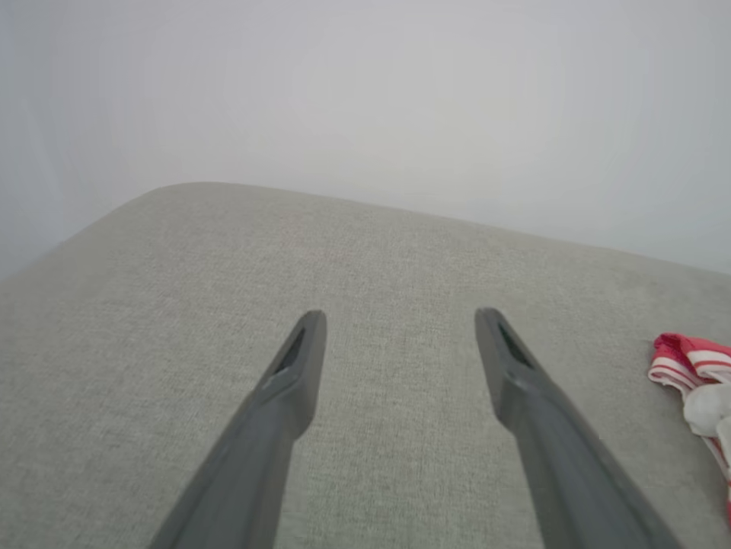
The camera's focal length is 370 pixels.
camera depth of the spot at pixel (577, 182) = 569mm
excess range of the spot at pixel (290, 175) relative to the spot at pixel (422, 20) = 156mm
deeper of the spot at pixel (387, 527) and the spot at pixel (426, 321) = the spot at pixel (426, 321)
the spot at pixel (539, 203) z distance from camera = 598mm
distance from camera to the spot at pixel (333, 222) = 383mm
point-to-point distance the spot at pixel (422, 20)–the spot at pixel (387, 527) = 543mm
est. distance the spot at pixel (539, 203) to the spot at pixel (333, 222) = 394mm
